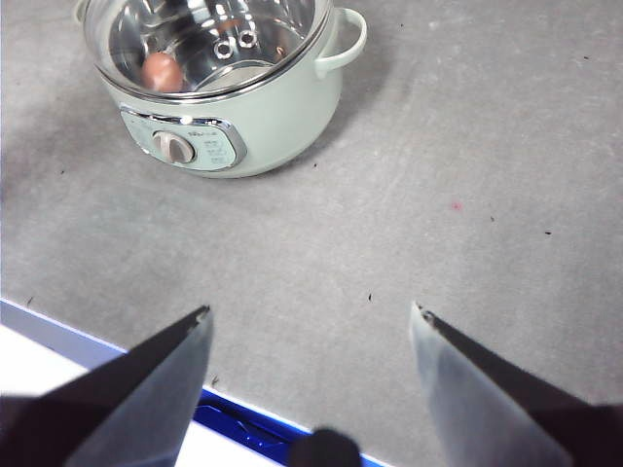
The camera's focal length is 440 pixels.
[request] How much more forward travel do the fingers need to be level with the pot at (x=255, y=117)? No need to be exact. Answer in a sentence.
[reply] In the gripper's forward direction, the gap from the tips to the pot at (x=255, y=117) measures 0.29 meters.
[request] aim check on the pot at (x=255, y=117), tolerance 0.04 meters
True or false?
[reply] false
